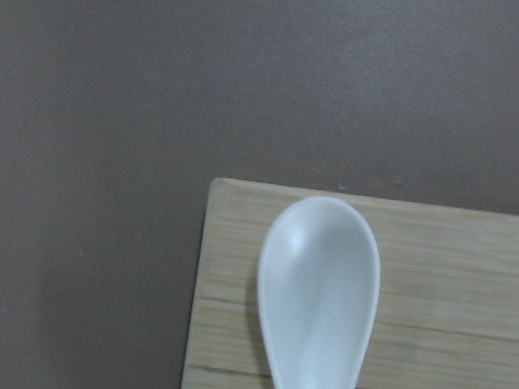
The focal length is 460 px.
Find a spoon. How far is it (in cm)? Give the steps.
Pixel: (318, 281)
Endpoints: (264, 339), (368, 339)
Apparent size = 368 - 264 = 104 px
Physical size ~ 3.3 cm
Distance from the camera = focal length * physical size / apparent size = 460 * 3.3 / 104 = 14.6 cm
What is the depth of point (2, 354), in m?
0.171
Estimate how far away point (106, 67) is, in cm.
17.5
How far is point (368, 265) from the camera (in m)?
0.149
